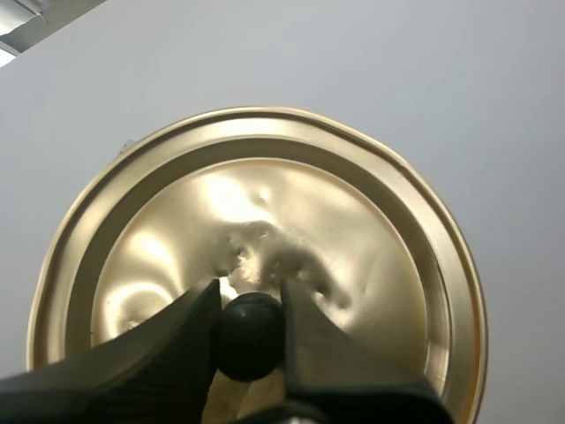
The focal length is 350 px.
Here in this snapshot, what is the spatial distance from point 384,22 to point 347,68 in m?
0.060

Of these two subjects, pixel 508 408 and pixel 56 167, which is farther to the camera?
pixel 56 167

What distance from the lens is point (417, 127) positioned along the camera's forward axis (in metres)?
0.293

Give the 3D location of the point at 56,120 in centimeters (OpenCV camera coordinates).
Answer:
(-21.9, -8.5, 32.0)

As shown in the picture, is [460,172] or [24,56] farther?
[24,56]

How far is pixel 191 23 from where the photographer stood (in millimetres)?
334

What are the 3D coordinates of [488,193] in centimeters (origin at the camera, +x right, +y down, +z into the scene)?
(16.3, -1.4, 27.8)

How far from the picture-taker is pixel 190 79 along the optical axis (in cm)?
32.0

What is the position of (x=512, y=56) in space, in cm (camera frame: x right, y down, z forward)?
(19.8, -13.7, 30.1)

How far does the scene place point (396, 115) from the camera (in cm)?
29.7

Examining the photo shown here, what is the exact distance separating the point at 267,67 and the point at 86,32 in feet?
0.621

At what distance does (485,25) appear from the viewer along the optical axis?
1.017 feet

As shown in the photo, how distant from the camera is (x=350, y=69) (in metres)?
0.310

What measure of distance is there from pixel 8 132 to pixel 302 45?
28.9 centimetres

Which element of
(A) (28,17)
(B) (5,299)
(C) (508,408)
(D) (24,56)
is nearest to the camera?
(C) (508,408)

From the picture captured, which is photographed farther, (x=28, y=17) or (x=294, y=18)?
(x=28, y=17)

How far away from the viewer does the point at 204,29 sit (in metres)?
0.331

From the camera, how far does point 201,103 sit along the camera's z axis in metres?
0.313

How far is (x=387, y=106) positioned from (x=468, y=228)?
12.3 cm

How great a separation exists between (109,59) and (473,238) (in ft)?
1.208

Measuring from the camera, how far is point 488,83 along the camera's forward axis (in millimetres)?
297

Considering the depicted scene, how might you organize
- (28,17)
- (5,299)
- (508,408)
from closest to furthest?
(508,408), (5,299), (28,17)

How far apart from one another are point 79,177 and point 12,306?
0.399ft
